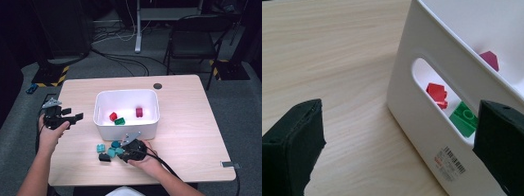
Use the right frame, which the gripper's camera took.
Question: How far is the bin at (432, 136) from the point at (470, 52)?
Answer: 0.09m

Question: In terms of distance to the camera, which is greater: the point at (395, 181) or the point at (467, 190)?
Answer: the point at (395, 181)

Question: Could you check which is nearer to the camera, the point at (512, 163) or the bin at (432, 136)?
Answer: the point at (512, 163)

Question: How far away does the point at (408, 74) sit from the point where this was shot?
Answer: 0.21m

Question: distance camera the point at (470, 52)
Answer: 0.14m

